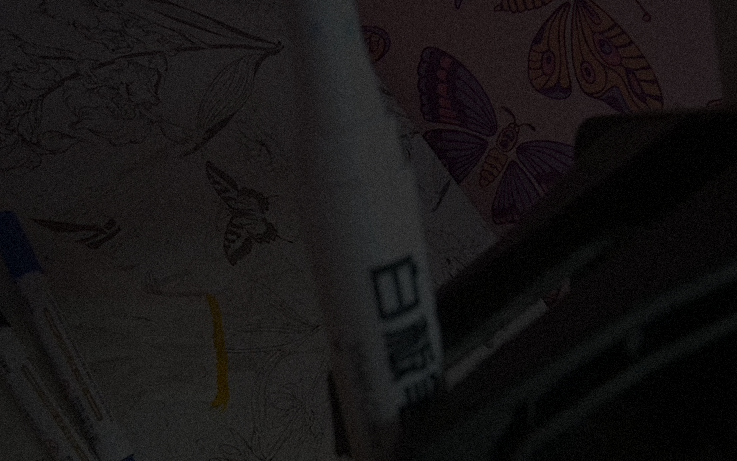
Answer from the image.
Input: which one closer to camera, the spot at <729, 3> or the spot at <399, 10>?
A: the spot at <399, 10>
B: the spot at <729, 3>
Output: B
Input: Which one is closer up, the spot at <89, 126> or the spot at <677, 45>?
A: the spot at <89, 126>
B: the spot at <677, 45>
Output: A
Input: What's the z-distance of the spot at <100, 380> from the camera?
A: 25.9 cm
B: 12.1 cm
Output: A
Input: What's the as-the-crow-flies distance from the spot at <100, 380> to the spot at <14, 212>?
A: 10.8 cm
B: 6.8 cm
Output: A
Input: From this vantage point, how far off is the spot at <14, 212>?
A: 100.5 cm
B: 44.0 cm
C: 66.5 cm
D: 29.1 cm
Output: D
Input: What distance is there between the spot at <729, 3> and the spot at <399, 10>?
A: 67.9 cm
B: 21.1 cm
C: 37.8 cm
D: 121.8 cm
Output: A
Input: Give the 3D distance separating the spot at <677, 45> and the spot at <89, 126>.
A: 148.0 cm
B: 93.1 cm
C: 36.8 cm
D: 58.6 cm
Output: D
